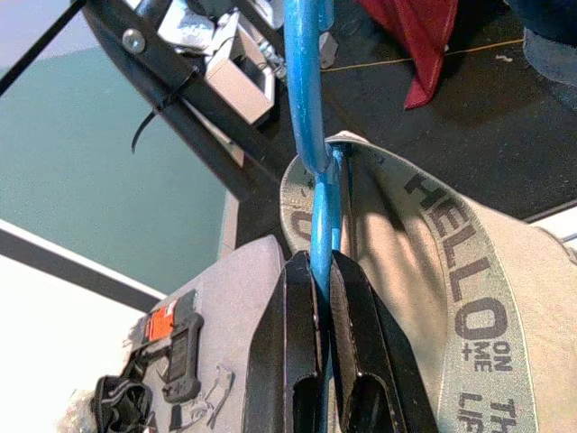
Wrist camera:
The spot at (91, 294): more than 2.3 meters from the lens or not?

nope

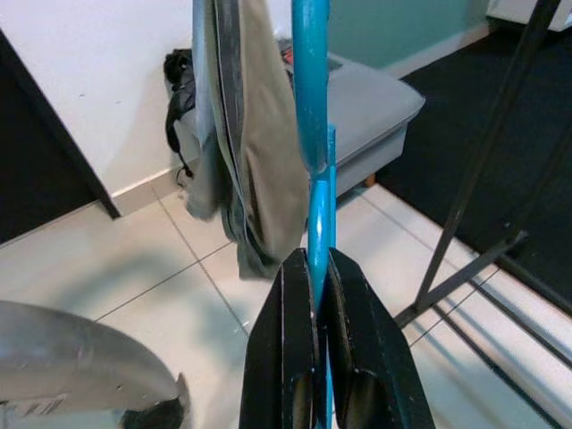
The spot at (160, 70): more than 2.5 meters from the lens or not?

nope

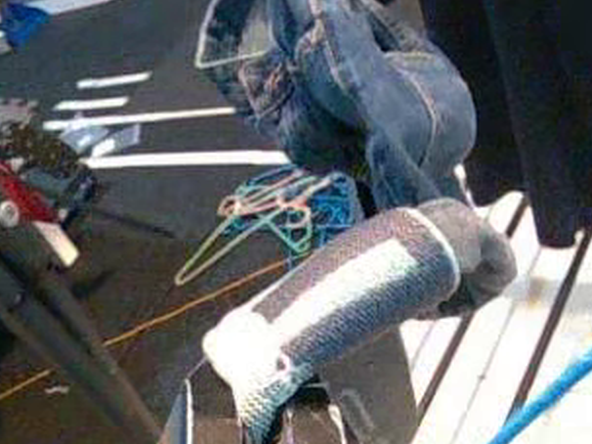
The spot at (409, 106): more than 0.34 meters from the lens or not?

yep

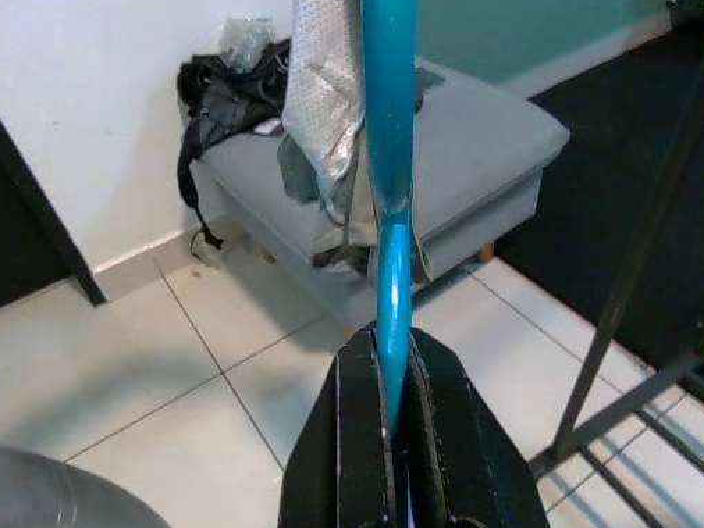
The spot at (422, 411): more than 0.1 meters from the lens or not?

nope

